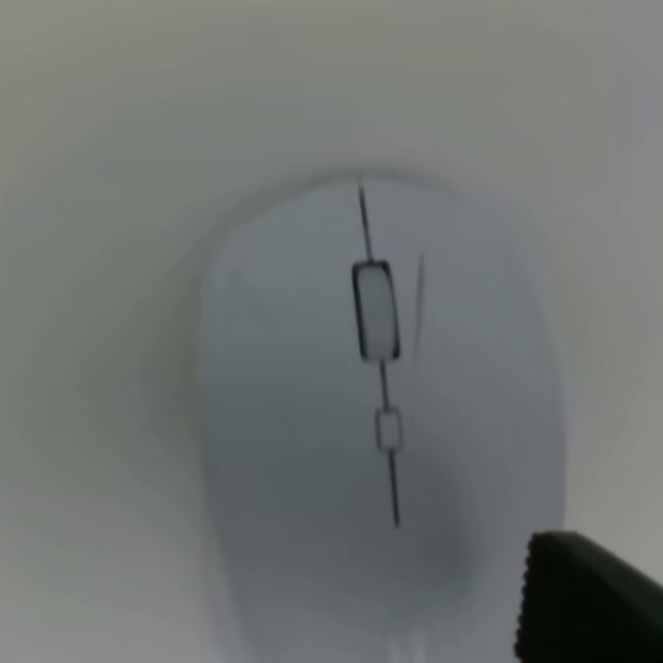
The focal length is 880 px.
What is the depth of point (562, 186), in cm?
16.2
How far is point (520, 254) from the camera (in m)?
0.163
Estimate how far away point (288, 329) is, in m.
0.158
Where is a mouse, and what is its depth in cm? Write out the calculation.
Position in the image: (382, 488)
Opposite edges: (201, 435), (563, 435)
Apparent size = 563 - 201 = 362 px
Actual size ~ 6.6 cm
Depth = focal length * actual size / apparent size = 880 * 6.6 / 362 = 16.0 cm
